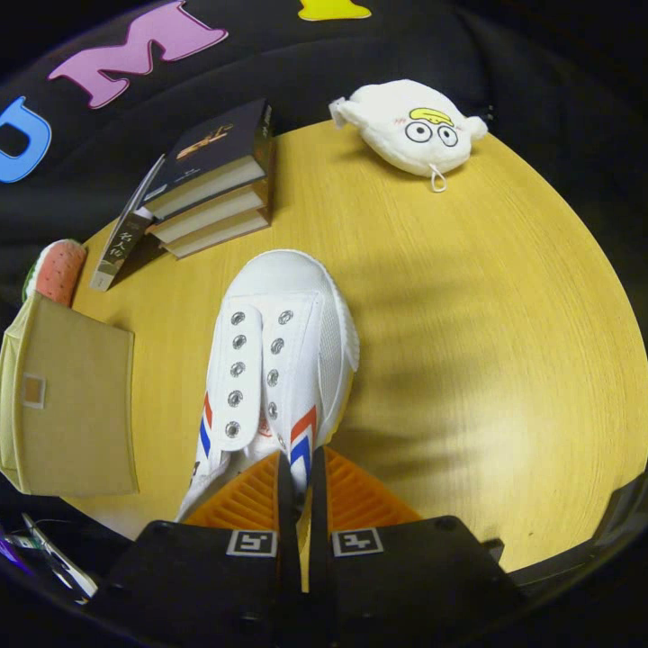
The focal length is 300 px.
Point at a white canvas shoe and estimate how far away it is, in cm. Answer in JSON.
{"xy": [286, 345], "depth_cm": 14.5}
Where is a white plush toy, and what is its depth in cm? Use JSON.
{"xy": [415, 127], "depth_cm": 22.7}
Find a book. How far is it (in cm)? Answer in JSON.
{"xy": [219, 154], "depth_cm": 27.8}
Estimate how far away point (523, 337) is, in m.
0.198
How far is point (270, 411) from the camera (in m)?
0.138
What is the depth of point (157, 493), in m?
0.284
